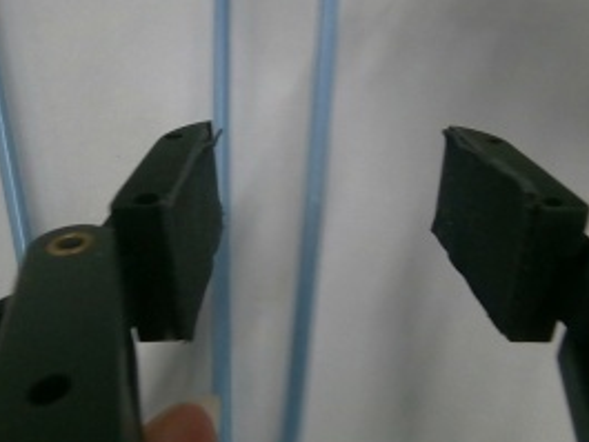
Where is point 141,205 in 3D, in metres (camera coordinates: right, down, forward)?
(-0.025, -0.003, 0.080)

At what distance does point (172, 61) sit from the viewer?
0.491 ft

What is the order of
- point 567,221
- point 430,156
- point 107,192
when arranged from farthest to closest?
1. point 430,156
2. point 107,192
3. point 567,221

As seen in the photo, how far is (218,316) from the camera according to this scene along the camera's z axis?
130 millimetres

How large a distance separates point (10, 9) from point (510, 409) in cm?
18.9

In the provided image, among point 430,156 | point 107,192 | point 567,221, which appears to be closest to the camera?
point 567,221

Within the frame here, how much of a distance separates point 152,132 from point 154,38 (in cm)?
3.3

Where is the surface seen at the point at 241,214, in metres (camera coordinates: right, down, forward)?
(-0.015, -0.002, 0.140)

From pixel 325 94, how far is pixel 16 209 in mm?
97

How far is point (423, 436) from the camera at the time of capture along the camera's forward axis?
0.133 meters

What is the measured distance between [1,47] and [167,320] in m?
0.106

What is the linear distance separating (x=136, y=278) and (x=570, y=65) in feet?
0.611

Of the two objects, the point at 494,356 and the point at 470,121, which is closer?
the point at 494,356

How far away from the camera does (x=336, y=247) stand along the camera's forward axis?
144 mm

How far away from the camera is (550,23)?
192 mm

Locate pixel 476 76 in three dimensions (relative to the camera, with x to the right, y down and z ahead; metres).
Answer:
(0.067, -0.053, 0.175)

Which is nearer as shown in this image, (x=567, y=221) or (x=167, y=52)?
(x=567, y=221)

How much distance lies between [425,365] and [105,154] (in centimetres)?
10.9

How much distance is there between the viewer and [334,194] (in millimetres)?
149

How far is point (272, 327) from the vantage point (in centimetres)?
13.3

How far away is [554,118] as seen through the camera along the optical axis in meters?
0.177

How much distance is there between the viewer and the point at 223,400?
124mm

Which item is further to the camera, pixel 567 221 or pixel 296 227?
pixel 296 227
